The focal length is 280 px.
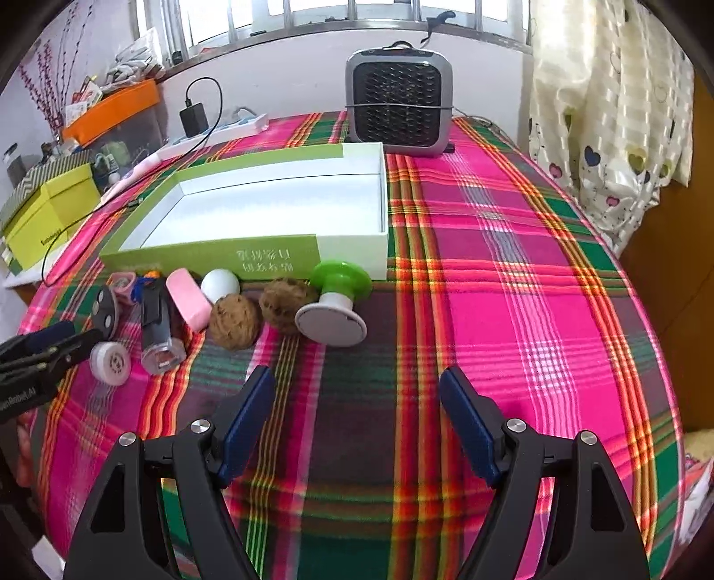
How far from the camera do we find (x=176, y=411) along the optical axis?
0.116 m

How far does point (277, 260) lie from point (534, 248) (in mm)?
187

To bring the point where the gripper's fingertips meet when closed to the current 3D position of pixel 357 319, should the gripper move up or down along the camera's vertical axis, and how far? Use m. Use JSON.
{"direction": "up", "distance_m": 0.028}

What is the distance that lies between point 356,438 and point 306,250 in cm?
10.2

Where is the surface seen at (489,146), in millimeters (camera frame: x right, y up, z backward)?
(200, 229, -328)

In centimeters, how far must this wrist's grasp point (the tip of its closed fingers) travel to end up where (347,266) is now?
5.3

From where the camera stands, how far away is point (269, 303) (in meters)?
0.133

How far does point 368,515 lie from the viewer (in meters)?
0.086

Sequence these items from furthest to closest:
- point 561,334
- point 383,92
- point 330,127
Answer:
point 330,127, point 383,92, point 561,334

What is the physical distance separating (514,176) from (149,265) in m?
0.372

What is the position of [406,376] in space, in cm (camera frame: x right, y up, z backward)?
(2.5, -3.7, -12.7)

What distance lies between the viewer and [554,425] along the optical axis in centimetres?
9.9

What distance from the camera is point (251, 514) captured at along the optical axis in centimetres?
8.6

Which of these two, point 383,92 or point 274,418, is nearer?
point 274,418

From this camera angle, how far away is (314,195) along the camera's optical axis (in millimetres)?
232

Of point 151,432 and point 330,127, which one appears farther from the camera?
point 330,127

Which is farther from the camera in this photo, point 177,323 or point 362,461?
point 177,323

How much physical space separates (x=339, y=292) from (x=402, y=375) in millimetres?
50

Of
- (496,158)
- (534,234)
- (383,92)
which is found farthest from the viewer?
(496,158)

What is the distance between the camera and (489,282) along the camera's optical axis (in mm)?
160

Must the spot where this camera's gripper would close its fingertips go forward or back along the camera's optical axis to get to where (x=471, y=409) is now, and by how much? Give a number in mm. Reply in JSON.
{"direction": "back", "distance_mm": 49}

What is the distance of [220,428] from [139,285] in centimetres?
15.2

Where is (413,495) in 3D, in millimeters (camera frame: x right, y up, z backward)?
(24, -81, -91)

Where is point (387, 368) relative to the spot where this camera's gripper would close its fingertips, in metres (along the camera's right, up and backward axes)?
(0.014, 0.003, -0.001)

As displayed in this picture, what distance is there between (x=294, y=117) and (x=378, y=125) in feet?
1.056

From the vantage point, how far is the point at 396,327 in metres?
0.145

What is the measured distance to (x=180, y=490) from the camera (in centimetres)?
4.4
